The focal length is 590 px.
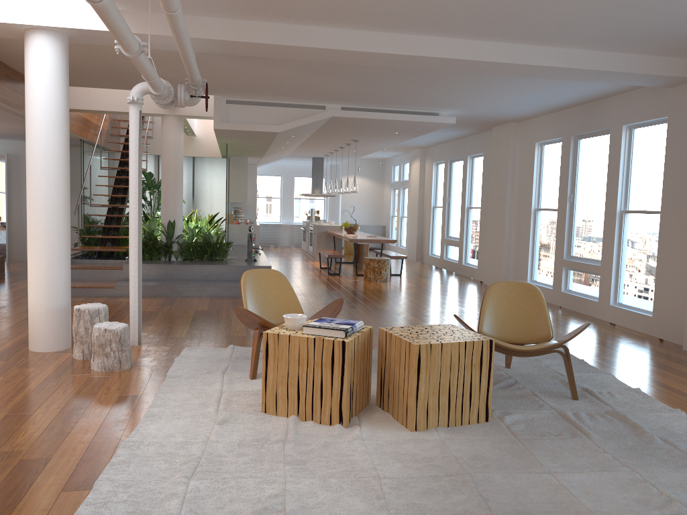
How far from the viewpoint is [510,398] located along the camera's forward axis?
4109mm

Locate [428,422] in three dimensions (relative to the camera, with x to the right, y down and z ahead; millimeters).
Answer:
(495, 965, 3473)

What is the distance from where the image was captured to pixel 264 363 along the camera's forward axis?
3.61 m

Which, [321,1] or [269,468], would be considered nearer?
[269,468]

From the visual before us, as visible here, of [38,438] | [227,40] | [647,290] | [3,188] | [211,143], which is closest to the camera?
[38,438]

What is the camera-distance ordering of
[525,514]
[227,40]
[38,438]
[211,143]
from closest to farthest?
[525,514], [38,438], [227,40], [211,143]

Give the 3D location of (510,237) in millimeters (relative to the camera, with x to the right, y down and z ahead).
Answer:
(2718, -334, 9699)

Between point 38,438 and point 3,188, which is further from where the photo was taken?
point 3,188

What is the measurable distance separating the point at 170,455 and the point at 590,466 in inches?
84.5

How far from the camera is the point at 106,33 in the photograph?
15.8 feet

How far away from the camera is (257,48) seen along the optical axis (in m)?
5.15

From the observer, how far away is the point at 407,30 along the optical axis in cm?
507

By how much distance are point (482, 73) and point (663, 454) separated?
3884mm

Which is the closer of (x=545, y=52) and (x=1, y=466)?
(x=1, y=466)

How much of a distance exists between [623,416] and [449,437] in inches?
48.9

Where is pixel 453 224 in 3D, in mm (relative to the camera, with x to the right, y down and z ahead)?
(2310, -685, 12528)

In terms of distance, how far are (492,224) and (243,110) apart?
462 centimetres

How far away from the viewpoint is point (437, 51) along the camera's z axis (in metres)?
5.24

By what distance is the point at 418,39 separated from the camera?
5205 millimetres

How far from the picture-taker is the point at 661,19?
15.0 ft

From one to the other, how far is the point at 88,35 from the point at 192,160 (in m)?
8.45

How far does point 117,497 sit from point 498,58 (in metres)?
4.63

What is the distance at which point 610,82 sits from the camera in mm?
6024
